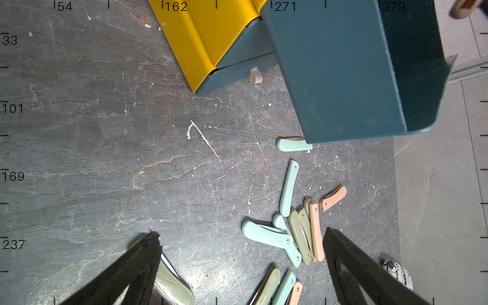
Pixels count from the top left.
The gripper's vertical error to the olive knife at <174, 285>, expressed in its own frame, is 134 mm down.
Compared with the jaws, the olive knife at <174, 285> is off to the left.
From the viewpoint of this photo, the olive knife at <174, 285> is 196 mm away.
